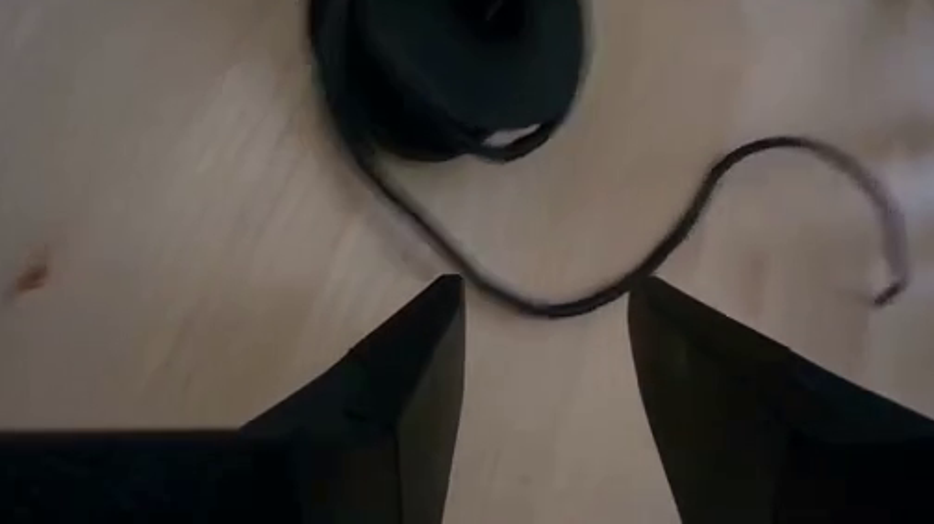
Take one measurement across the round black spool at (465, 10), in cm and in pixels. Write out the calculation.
Real size ≈ 7.1 cm
Endpoints: (310, 10), (580, 10)
Size in pixels = 580 - 310 = 270 px
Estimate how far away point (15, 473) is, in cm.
3.6
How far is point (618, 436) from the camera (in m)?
0.192
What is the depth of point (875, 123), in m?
0.320
